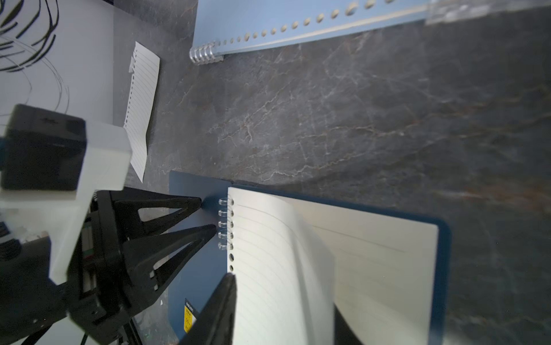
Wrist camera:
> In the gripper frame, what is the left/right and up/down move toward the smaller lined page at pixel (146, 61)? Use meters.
0.214 meters left and 0.097 meters up
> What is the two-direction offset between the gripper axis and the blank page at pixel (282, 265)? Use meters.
0.008 meters right and 0.035 meters down
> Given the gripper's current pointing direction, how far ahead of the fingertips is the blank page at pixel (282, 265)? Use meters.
Roughly 0.037 meters
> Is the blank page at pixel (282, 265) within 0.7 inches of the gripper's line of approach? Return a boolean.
False
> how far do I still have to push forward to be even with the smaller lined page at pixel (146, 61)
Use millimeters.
Roughly 309 millimeters
